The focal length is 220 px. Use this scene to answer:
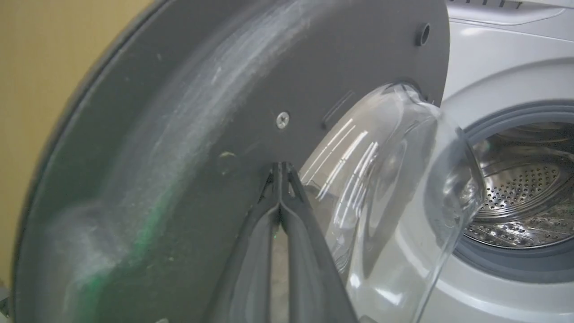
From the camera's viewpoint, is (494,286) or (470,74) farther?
(494,286)

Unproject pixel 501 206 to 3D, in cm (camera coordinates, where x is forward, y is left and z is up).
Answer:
(40.4, -42.4, -9.9)

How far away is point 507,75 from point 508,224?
28.6 cm

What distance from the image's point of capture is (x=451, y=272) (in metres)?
0.454

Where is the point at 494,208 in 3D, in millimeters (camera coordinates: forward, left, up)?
(411, -416, -105)

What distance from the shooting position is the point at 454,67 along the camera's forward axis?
34.7 cm

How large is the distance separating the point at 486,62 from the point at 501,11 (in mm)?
78

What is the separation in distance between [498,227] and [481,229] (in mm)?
30

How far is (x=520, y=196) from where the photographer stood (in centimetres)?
38.3

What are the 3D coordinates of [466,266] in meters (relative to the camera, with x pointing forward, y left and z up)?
(0.437, -0.381, -0.233)

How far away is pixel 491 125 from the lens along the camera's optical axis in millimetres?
356

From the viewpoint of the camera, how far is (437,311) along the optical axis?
0.476 meters

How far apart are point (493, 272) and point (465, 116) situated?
322 mm

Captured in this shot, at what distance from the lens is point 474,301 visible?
43.0 centimetres

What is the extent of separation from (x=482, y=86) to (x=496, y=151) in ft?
0.430

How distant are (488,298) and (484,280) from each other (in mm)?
45

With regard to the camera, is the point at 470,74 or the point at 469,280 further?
the point at 469,280

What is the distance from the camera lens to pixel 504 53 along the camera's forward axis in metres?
0.307

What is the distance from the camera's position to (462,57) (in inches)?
13.27

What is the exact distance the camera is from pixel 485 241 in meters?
0.429
